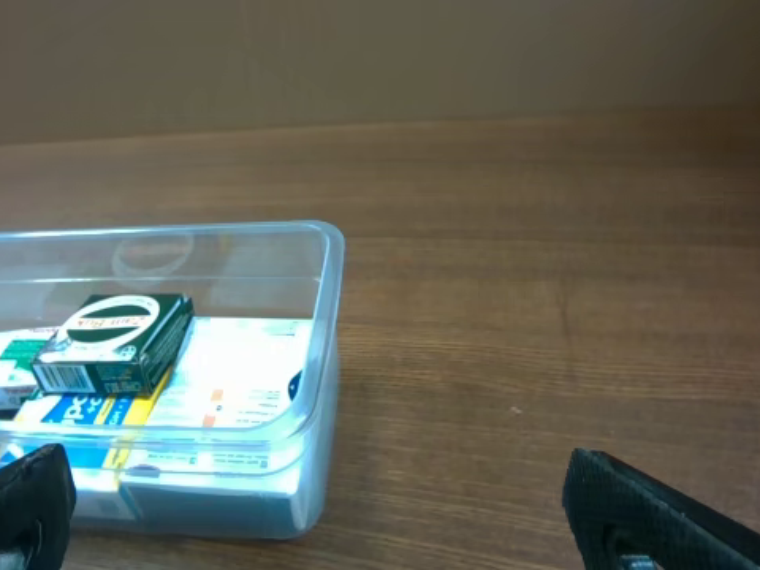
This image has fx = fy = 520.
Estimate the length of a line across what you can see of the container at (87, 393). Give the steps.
True size ≈ 15.6 cm
Endpoints: (87, 230), (87, 524)
Size in pixels = 524 - 230 = 294 px
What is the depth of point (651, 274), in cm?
35.2
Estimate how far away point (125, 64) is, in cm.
60.8
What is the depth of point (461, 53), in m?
0.55
